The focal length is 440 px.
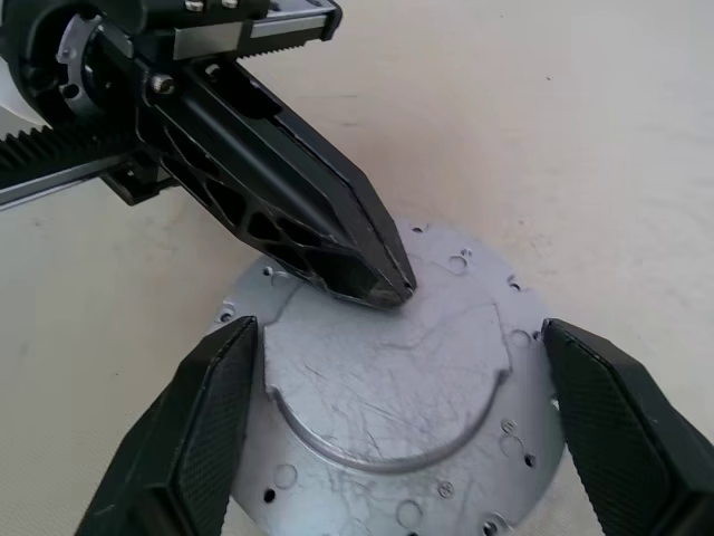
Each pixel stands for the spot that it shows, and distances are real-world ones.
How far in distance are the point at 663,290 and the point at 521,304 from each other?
0.261ft

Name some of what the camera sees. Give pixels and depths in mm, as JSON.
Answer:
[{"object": "lid", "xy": [391, 370], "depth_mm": 95}]

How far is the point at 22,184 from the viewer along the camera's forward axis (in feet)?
0.30

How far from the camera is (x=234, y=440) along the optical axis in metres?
0.08

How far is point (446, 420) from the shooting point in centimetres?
8.9

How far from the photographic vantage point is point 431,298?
10.5 cm

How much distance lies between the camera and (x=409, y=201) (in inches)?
6.82

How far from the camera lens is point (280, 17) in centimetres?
11.0

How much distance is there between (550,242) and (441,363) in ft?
0.29

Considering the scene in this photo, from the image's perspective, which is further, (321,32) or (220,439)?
(321,32)

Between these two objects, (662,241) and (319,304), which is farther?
(662,241)

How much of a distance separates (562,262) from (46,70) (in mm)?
160

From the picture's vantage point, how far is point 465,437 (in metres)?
0.09

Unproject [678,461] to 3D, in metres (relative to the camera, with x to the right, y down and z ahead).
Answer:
(0.046, 0.027, 0.060)

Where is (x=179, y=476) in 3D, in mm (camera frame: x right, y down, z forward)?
(-24, 29, 60)

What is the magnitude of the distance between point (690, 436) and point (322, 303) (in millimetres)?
72

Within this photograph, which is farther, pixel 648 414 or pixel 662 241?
pixel 662 241

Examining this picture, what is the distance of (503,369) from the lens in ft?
0.31
